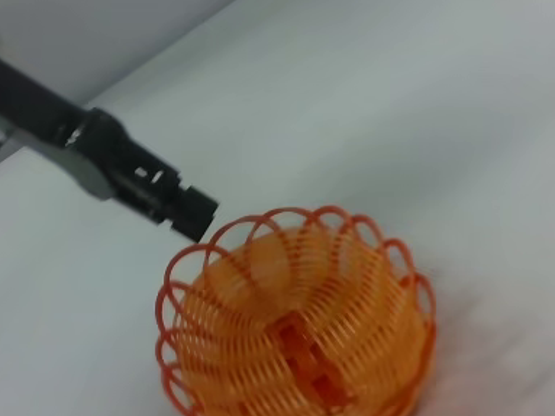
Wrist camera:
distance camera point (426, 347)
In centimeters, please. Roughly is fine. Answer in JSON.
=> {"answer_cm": 45}
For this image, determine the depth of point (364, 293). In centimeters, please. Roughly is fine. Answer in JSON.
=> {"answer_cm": 49}
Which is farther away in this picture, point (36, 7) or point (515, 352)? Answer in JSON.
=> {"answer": "point (36, 7)"}
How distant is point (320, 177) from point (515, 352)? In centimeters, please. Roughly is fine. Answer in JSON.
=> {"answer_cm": 23}
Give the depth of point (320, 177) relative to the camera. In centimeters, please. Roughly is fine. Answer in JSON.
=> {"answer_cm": 64}
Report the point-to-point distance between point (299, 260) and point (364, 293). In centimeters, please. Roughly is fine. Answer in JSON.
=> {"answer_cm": 5}
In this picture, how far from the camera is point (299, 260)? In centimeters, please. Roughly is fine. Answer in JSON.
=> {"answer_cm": 52}
